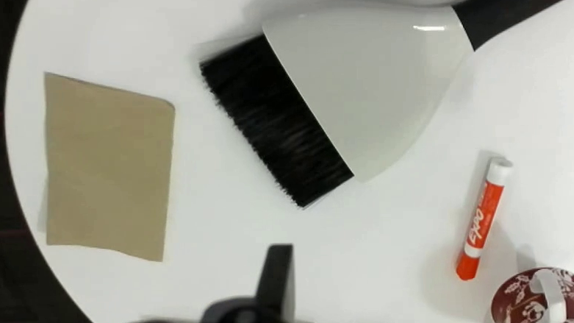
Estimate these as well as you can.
[INFO] true width of the tan sheet: 4.3in
[INFO] farther one between the marker and the hand brush: The marker
[INFO] the mug camera range: 17.9in
